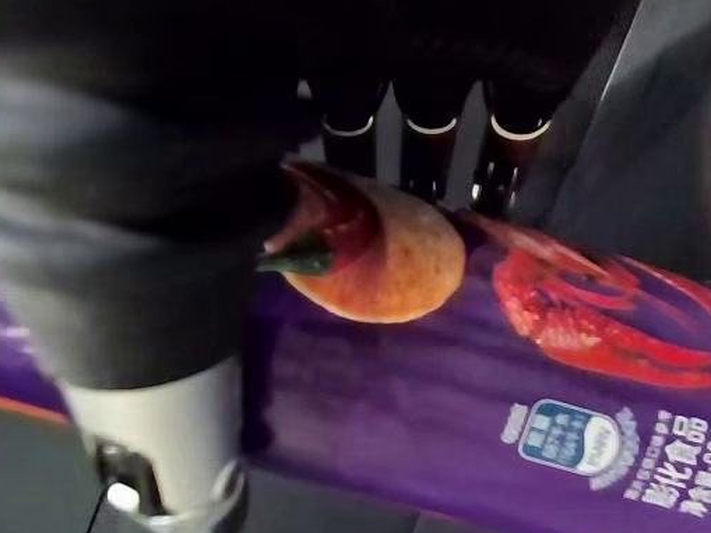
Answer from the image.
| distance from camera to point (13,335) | 7.7 cm |
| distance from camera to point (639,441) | 8.1 cm |
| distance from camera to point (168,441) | 6.4 cm |
